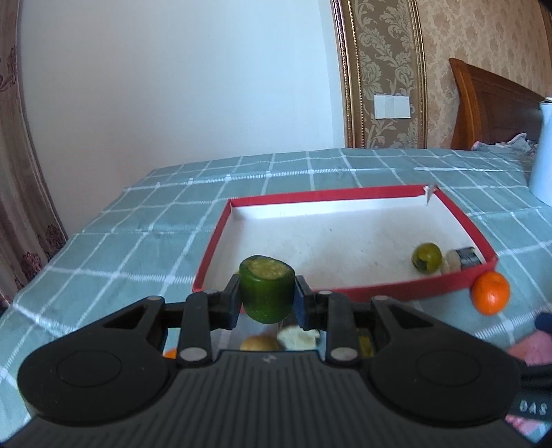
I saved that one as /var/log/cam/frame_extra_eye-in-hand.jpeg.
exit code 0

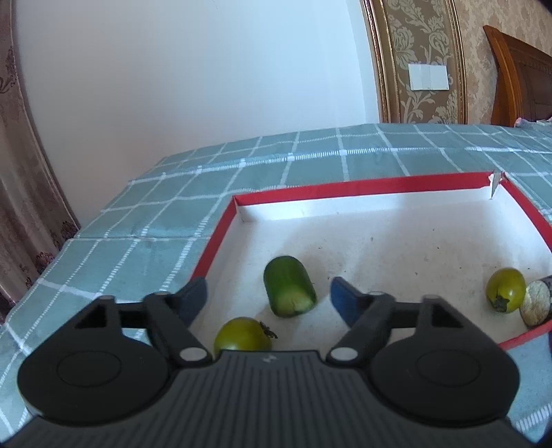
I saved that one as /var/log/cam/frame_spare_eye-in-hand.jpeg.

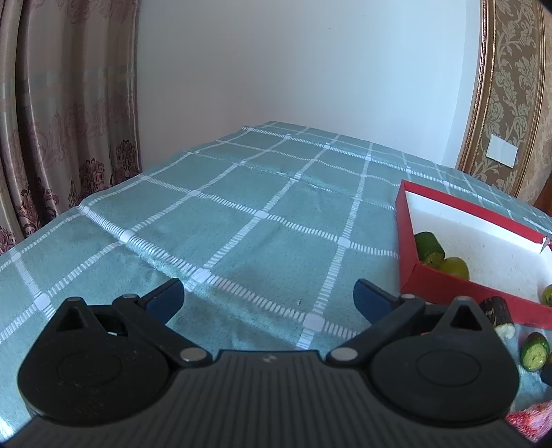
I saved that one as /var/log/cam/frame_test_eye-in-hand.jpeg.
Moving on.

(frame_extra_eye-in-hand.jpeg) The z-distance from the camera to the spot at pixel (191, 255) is 32.4 centimetres.
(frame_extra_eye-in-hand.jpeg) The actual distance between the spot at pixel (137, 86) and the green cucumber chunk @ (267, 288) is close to 90.1 centimetres.
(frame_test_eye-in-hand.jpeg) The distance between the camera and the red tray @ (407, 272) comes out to 18.5 centimetres.
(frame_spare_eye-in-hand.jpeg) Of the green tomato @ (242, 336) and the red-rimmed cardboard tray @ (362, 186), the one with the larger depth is the red-rimmed cardboard tray.
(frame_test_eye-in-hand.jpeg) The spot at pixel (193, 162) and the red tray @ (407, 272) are 32.6 centimetres apart.
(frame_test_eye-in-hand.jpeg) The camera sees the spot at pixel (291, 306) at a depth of 17.4 centimetres.
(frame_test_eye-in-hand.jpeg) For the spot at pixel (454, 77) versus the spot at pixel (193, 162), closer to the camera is the spot at pixel (193, 162).
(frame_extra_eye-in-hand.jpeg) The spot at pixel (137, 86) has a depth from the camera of 72.3 centimetres.
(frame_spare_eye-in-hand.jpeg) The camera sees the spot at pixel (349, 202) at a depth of 26.0 centimetres.
